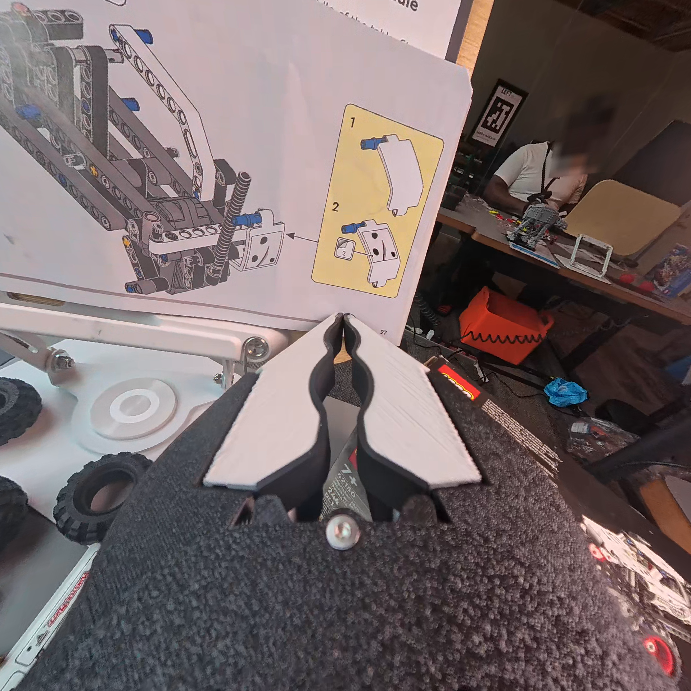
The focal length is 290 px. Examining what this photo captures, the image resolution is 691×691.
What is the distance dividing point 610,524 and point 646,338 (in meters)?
3.850

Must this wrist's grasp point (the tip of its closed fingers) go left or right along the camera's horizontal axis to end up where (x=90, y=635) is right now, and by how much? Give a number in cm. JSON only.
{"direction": "left", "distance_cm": 3.7}

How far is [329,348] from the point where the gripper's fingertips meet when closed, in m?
0.047

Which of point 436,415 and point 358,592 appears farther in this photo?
point 436,415

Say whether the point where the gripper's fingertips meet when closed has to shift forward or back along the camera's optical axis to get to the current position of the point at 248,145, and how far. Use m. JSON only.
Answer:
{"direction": "back", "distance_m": 0.043}

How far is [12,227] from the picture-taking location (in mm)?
107

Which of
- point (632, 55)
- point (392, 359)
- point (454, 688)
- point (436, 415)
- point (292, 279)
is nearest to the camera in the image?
point (454, 688)

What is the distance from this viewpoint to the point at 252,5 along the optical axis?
0.095 meters

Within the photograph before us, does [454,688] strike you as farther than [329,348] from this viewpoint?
No

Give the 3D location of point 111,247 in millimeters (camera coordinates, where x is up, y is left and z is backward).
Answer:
(38, 89, -111)

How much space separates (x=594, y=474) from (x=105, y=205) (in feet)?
1.630

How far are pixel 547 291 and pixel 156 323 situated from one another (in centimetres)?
167.6

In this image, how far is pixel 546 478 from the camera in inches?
2.56

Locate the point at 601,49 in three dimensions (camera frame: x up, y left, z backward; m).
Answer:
(2.375, -2.049, -2.323)

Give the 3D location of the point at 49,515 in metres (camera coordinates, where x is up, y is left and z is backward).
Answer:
(-0.114, 0.198, -0.194)

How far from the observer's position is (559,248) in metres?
1.483

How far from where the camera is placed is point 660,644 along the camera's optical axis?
0.114m

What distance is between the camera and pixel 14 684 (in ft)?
0.484

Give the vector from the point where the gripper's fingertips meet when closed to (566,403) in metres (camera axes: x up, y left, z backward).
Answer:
(-0.349, -1.282, -1.528)

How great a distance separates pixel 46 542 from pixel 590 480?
1.107 feet

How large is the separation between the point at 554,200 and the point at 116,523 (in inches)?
96.56

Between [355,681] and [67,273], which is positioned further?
[67,273]

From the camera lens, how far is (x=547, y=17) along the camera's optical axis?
226.5cm

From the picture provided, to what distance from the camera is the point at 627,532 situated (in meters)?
0.147

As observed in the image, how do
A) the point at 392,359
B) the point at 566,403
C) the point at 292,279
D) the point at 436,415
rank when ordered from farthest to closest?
the point at 566,403, the point at 292,279, the point at 392,359, the point at 436,415

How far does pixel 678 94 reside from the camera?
241.4 centimetres

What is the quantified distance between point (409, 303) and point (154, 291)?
118 mm
